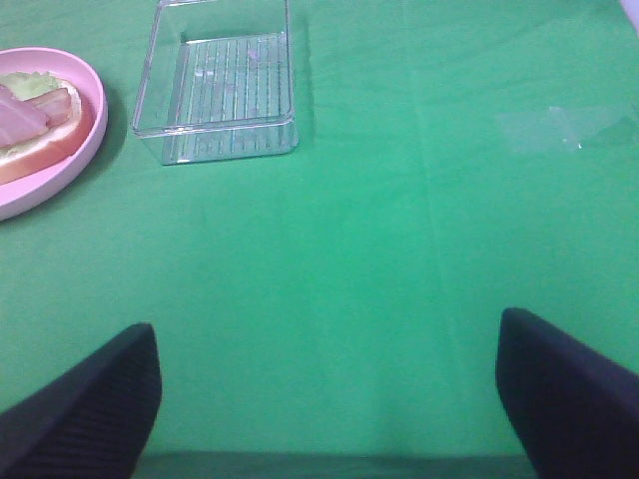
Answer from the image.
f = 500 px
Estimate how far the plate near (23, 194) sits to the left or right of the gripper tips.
Just about 22.8 centimeters left.

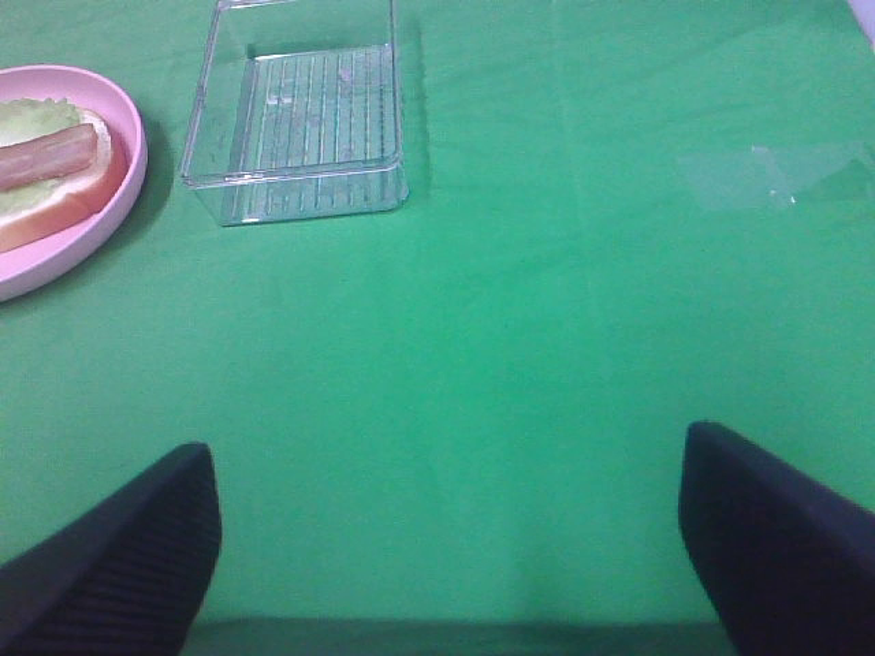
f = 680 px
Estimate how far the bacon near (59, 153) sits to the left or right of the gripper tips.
Just about 23.7 centimeters left.

